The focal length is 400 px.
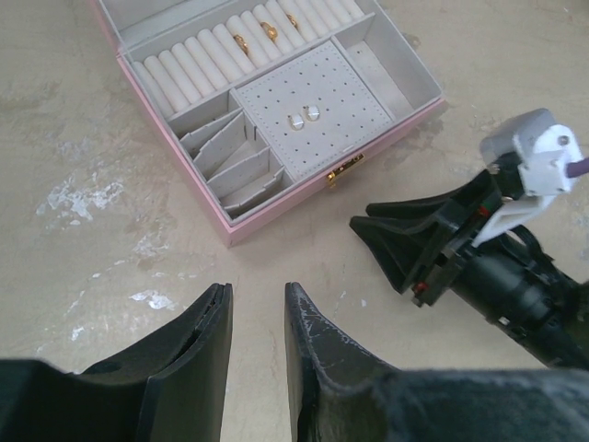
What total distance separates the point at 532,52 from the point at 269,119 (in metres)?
0.374

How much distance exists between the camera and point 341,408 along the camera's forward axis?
0.146 feet

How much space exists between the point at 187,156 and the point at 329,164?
11.2 cm

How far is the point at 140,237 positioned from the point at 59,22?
0.238m

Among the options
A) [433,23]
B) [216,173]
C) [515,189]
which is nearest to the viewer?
[515,189]

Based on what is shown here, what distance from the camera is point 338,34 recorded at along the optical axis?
363 mm

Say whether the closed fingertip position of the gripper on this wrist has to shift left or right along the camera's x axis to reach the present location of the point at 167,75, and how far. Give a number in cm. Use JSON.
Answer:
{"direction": "left", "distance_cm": 9.2}

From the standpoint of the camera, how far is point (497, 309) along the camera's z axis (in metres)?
0.269

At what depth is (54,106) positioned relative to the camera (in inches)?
14.57

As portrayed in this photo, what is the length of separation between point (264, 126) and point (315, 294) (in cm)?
16.2

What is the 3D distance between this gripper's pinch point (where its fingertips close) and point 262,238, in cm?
23.4

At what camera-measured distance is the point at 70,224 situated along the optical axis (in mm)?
350

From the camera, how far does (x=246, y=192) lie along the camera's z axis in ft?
1.124

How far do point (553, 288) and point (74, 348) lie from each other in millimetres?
367

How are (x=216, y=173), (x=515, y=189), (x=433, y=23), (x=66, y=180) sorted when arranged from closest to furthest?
1. (x=515, y=189)
2. (x=216, y=173)
3. (x=66, y=180)
4. (x=433, y=23)

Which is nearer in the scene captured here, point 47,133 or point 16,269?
point 16,269

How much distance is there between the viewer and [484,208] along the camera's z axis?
0.259 metres

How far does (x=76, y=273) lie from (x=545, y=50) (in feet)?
1.923

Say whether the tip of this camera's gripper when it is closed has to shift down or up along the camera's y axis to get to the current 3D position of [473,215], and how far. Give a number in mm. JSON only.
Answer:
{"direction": "up", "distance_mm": 30}

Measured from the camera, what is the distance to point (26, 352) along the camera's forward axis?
322 millimetres

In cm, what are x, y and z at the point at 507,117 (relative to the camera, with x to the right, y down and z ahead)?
(24.6, -12.0, 46.6)

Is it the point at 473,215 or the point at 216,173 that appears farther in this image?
the point at 216,173

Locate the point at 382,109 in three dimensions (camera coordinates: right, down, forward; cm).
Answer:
(7.6, -9.8, 34.9)

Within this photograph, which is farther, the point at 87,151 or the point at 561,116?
the point at 561,116

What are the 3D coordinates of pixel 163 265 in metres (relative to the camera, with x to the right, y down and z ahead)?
(-0.121, 0.041, 0.358)

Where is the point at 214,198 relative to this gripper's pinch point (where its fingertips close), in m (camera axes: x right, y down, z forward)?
(-0.047, -0.043, 0.150)

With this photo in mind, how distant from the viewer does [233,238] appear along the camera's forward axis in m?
0.329
